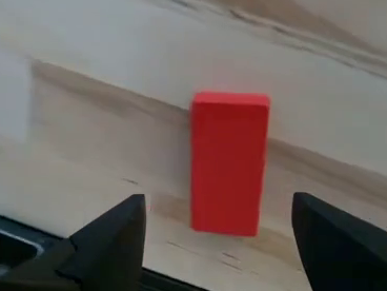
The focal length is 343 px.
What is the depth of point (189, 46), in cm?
13.5
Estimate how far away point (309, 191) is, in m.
0.148
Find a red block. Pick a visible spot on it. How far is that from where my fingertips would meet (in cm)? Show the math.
Where the fingertips would meet: at (223, 205), depth ≈ 10.9 cm
Red block: at (228, 163), depth ≈ 13.6 cm
Forward = object depth − fingertip depth = 13.6 − 10.9 = 2.7 cm
Right of the fingertips ≈ 0.5 cm
Down from the fingertips ≈ -1.2 cm
Straight-line distance = √(forward² + right² + down²) = √(2.7² + 0.5² + (-1.2)²) = 3.0 cm
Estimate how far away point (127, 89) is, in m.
0.146
